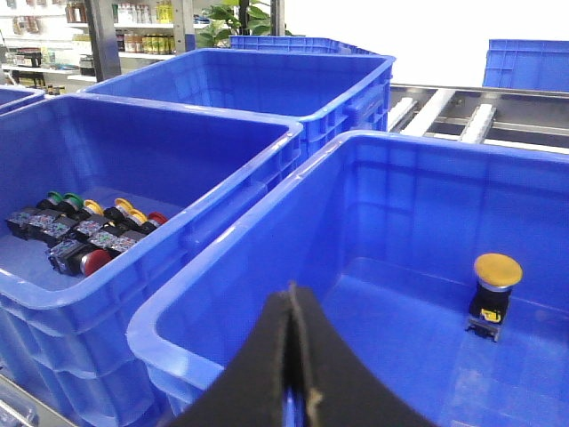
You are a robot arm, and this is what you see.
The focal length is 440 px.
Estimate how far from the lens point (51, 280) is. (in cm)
55 cm.

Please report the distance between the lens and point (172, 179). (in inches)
Maybe 25 in.

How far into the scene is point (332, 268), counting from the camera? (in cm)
Approximately 48 cm.

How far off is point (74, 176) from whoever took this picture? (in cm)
About 72 cm.

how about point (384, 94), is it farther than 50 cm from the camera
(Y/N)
Y

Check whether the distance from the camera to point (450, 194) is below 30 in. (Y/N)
Y

